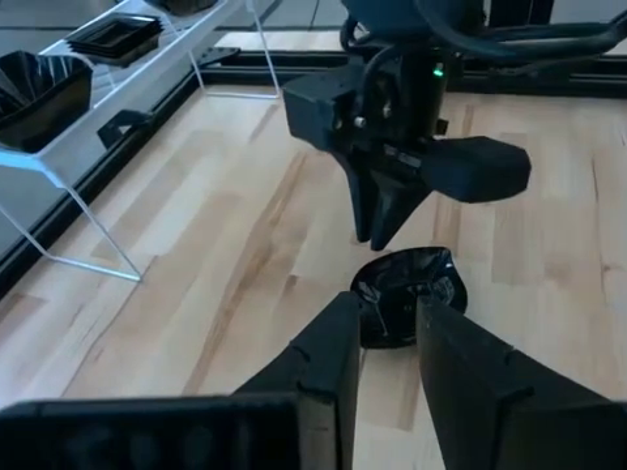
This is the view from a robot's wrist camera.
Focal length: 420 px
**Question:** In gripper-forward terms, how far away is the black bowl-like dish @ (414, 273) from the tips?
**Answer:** Ignoring sideways offset, the black bowl-like dish @ (414, 273) is ahead of the fingertips along the approach axis by 18.3 cm.

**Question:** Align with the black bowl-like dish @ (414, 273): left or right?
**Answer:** With the gripper as reference, the black bowl-like dish @ (414, 273) sits to the right.

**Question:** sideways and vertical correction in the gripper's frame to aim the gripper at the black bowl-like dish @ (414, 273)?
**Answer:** The alignment correction needed for the black bowl-like dish @ (414, 273) in the end effector's frame is 3.4 cm to the right and 7.3 cm down.

